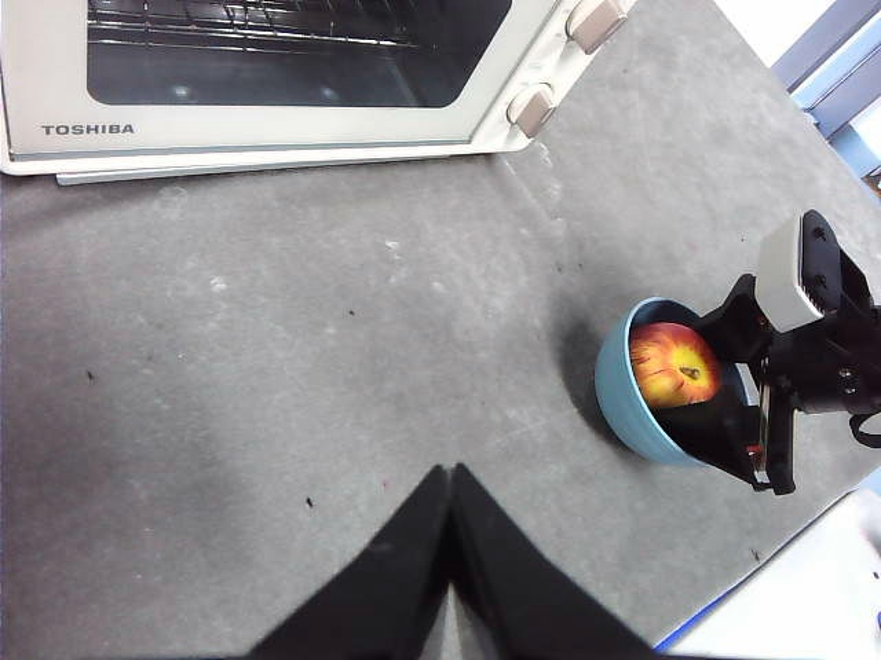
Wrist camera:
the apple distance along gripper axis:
0.27 metres
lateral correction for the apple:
right
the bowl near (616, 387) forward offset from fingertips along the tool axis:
0.25 metres
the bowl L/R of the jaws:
right
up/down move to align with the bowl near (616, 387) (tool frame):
0.10 metres down
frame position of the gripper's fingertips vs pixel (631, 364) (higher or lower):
lower
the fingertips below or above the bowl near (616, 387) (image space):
below
